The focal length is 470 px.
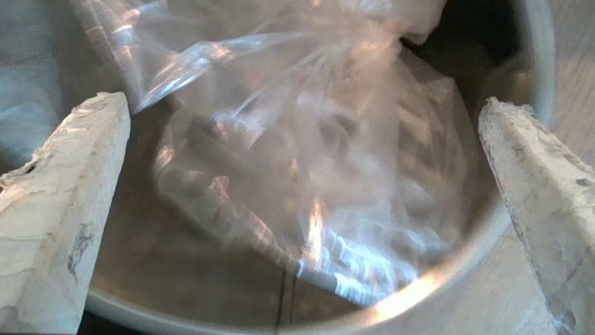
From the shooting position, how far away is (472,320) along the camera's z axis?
663mm

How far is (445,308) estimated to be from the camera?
25.57 inches

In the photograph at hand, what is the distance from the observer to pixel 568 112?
0.465m

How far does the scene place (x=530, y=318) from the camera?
2.136 ft

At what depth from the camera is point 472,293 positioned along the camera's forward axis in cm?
62.8

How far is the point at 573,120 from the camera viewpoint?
469 millimetres

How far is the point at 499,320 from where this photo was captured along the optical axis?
0.656 metres

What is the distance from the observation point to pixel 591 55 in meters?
0.430
